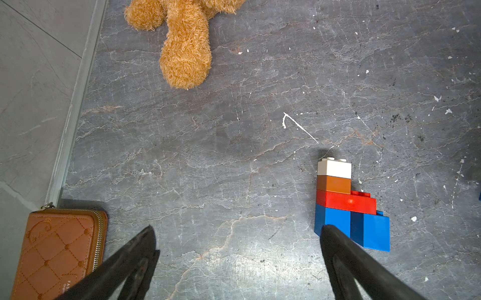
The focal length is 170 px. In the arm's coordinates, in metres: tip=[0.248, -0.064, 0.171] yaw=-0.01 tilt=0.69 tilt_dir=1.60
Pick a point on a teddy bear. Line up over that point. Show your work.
Teddy bear: at (186, 56)
Where the gripper would land: (244, 205)
Error right in the picture ≈ -0.078 m
Error up in the picture ≈ 0.190 m
Picture right, in the arm's axes = (cos(yaw), sin(yaw)) = (cos(-0.01), sin(-0.01)) = (1.000, -0.010)
Picture up, in the arm's axes = (-sin(yaw), cos(yaw)) = (0.010, 1.000)
Move = error right * picture right + error up * picture up = -0.078 * (1.000, -0.010) + 0.190 * (0.010, 1.000) = (-0.076, 0.191) m
Goal = tip + move = (0.248, -0.064) + (-0.076, 0.191) = (0.172, 0.127) m
Distance to move = sqrt((-0.076)^2 + 0.191^2) = 0.206 m
Lined up before moving (within 0.02 m)? 0.206 >= 0.02, so no
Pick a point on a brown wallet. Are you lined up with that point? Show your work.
Brown wallet: at (64, 238)
Where the gripper would land: (244, 205)
Error right in the picture ≈ -0.243 m
Error up in the picture ≈ -0.037 m
Picture right, in the arm's axes = (cos(yaw), sin(yaw)) = (cos(-0.01), sin(-0.01)) = (1.000, -0.010)
Picture up, in the arm's axes = (-sin(yaw), cos(yaw)) = (0.010, 1.000)
Move = error right * picture right + error up * picture up = -0.243 * (1.000, -0.010) + (-0.037) * (0.010, 1.000) = (-0.243, -0.035) m
Goal = tip + move = (0.248, -0.064) + (-0.243, -0.035) = (0.005, -0.099) m
Distance to move = sqrt((-0.243)^2 + (-0.035)^2) = 0.246 m
Lined up (within 0.02 m)? 0.246 >= 0.02, so no
